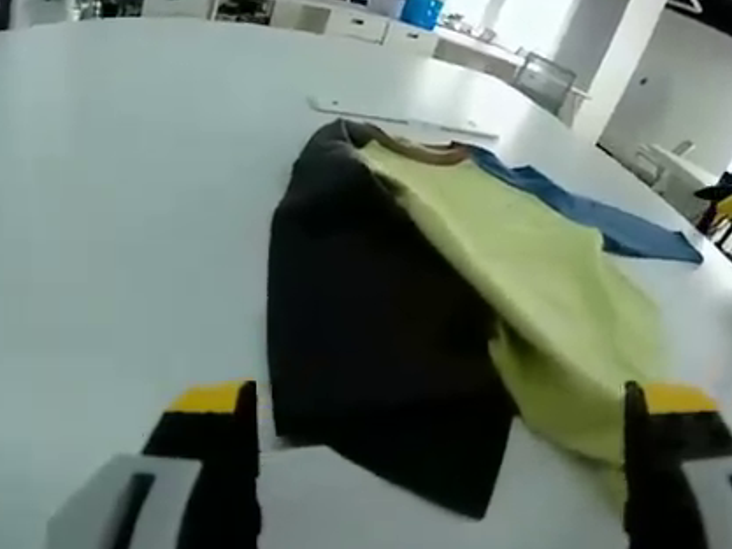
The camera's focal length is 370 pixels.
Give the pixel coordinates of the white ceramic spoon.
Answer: I can't see the white ceramic spoon here.
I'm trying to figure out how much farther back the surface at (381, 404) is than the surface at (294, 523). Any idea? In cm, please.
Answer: 5 cm
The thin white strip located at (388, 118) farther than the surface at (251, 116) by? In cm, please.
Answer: 9 cm
